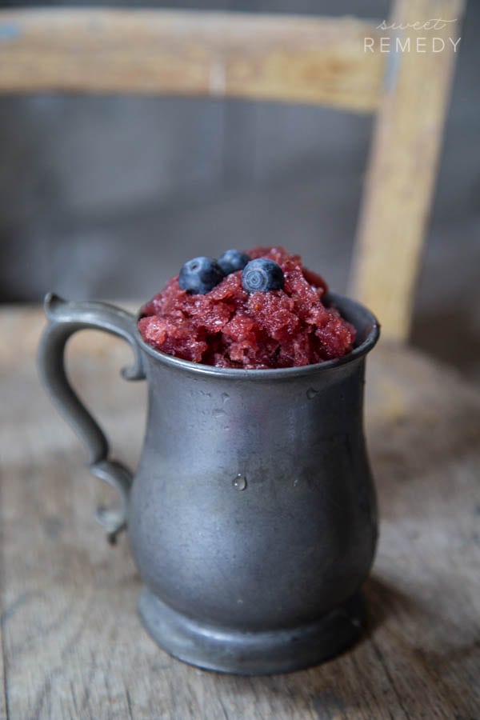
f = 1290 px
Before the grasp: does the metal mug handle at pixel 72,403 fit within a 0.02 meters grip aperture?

No

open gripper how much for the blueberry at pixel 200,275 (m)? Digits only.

0.015

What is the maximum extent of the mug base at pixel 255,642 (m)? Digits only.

0.072

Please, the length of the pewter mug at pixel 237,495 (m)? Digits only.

0.142

